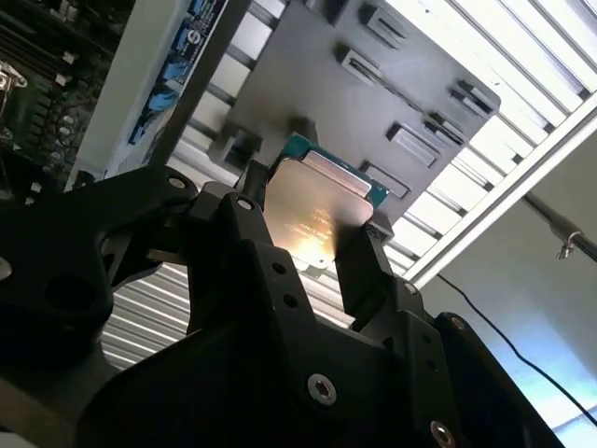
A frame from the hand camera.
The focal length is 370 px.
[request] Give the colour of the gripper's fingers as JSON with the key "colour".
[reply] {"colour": "black"}
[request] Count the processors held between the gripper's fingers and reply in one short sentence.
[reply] There is one processor between the gripper's fingers.
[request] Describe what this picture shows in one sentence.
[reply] A black robotic gripper holds a computer processor with a metal lid above a grey plastic tray on a slatted white surface, with a circuit board at the upper left.
[request] Nearer to camera: the spot located at x=316, y=210, or the point at x=95, y=160? Answer in JSON.
[reply] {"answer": "spot located at x=316, y=210"}
[request] how far away is the point at x=97, y=16 from the camera in this shot
I need it in centimetres. Answer in JSON.
[reply] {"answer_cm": 26.0}
[request] If I'm looking through this camera, how far away is the point at x=559, y=145, in centimetres? Answer in JSON.
[reply] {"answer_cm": 38.7}
